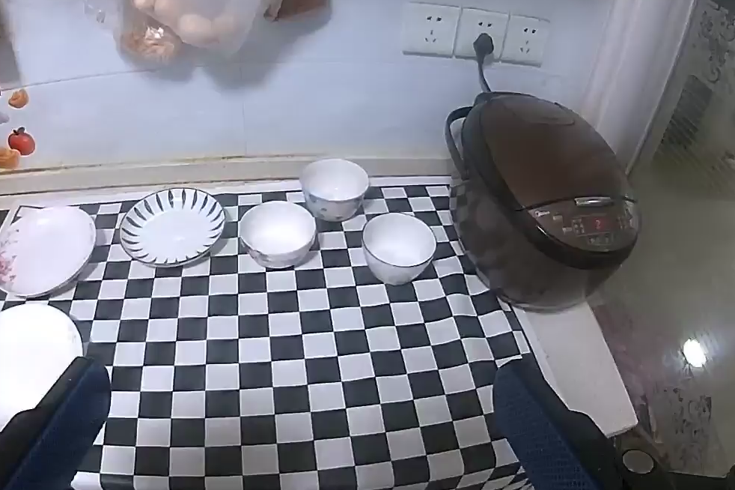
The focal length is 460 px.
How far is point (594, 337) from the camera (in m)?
0.59
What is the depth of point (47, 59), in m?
0.65
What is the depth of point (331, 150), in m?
0.83
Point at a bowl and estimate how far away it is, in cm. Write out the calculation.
Position in the image: (277, 231)
Opposite edges: (238, 234), (315, 234)
Apparent size = 315 - 238 = 77 px
Actual size ~ 11.4 cm
Distance = focal length * actual size / apparent size = 460 * 11.4 / 77 = 68.1 cm
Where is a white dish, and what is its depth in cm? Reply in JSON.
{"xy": [44, 249], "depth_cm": 71.1}
